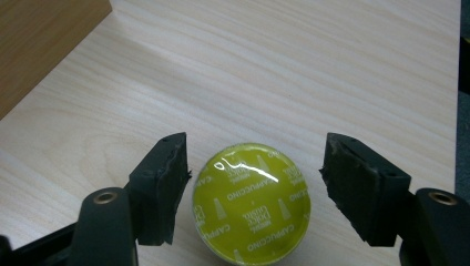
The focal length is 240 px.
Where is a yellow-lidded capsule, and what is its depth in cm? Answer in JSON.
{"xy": [251, 205], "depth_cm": 10.3}
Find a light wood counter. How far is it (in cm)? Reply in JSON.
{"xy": [309, 71], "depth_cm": 18.2}
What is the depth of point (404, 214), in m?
0.066
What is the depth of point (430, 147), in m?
0.166
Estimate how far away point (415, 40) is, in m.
0.209
